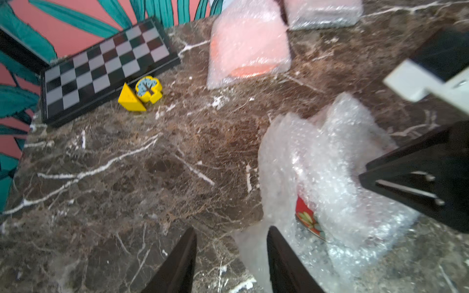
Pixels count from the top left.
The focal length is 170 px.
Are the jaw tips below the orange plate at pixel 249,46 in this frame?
yes
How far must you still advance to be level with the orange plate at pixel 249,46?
~27.8 centimeters
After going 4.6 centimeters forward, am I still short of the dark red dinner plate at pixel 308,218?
yes
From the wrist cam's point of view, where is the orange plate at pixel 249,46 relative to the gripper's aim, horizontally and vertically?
right 3.4 centimeters, up 9.9 centimeters
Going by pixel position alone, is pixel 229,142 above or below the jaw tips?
above
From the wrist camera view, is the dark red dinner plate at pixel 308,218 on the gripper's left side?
no
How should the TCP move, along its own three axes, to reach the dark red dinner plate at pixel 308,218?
right 9.5 centimeters, down 8.1 centimeters, forward 7.8 centimeters
